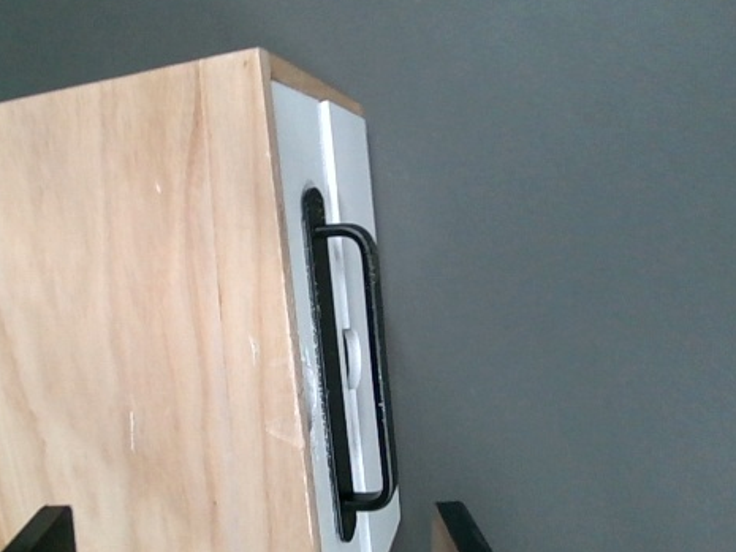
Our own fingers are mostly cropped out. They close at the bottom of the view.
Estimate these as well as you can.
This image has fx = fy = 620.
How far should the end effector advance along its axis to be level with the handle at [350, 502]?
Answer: 184 mm.
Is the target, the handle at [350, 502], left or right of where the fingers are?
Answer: Right.
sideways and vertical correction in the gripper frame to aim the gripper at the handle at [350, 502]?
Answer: 42 mm right, then 64 mm down.
